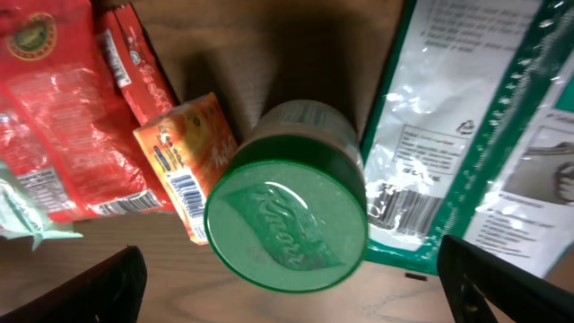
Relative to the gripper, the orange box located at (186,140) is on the left.
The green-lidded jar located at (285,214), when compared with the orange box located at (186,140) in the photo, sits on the right.
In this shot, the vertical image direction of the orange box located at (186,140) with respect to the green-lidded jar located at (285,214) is up.
